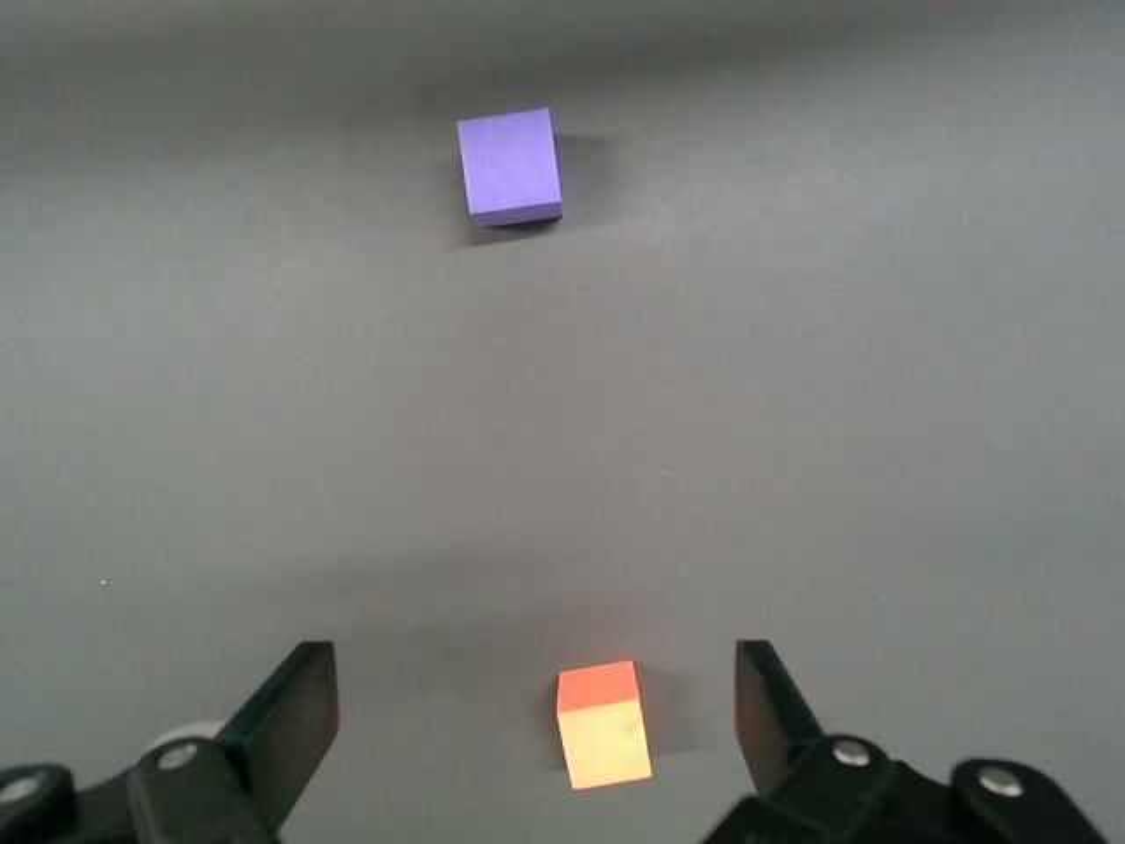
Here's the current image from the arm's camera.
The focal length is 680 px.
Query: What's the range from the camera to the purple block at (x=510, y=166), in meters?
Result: 0.447 meters.
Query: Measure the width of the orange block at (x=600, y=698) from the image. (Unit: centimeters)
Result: 6.0 centimeters.
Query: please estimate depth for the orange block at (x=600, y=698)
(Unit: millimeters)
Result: 508 millimeters.
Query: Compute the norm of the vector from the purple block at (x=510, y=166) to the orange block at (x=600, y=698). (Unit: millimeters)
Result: 385 millimeters.
